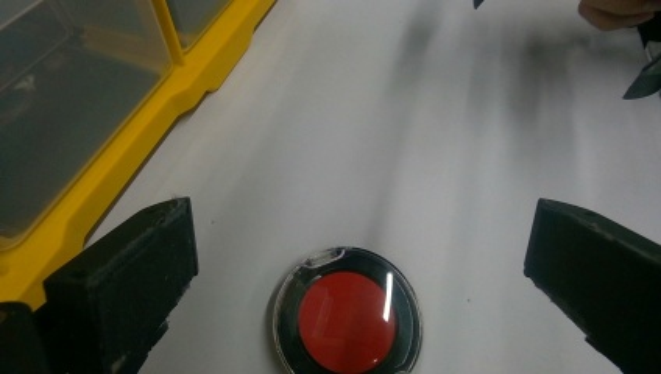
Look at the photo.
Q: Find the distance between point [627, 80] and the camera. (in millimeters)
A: 261
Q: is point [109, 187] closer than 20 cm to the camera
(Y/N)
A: Y.
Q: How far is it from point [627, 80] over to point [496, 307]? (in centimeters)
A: 23.1
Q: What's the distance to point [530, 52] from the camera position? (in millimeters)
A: 267
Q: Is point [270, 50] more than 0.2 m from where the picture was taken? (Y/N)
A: Y.
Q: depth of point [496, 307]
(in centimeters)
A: 15.9
